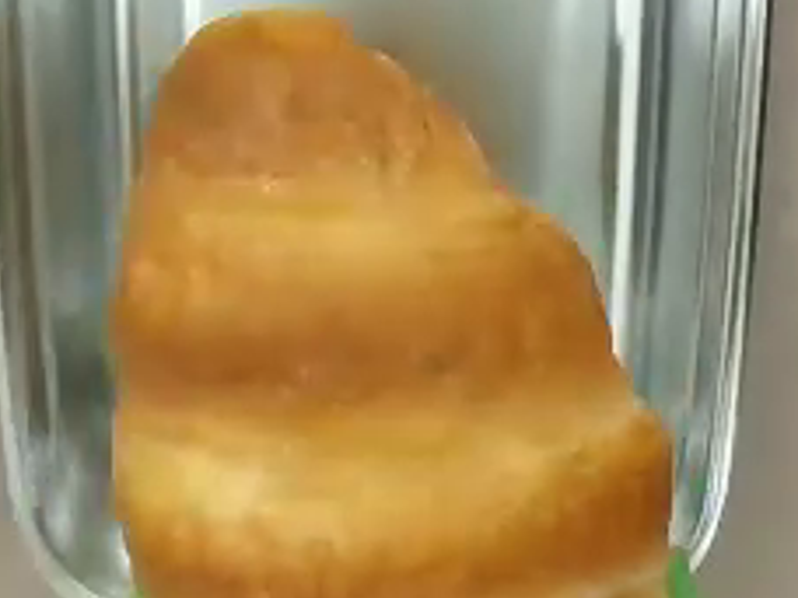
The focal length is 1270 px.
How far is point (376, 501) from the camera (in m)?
0.099
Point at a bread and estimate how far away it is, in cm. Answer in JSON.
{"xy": [397, 484], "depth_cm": 10.0}
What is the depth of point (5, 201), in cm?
20.1
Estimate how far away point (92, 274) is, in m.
0.245
